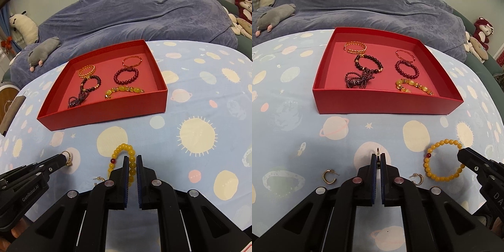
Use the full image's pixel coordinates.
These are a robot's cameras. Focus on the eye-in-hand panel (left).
Tell me which of the point at 211,169 and the point at 191,114 sits nearer to the lens. Use a full sentence.
In the depth comparison of the point at 211,169 and the point at 191,114, the closer one is the point at 211,169.
closer one? the point at 158,123 / the point at 41,92
Use a full sentence.
Checking the point at 158,123 against the point at 41,92, the one with less depth is the point at 158,123.
Which is nearest the camera out of the point at 100,66 and the point at 83,147? Use a full sentence.
In the depth comparison of the point at 100,66 and the point at 83,147, the closer one is the point at 83,147.
Depth estimate for the point at 77,36, please. Use a full sentence.
The z-distance from the camera to the point at 77,36 is 94.6 centimeters.
distance from the point at 158,123 to the point at 211,169? Use a full sentence.
The point at 158,123 and the point at 211,169 sit about 11.0 centimeters from each other.
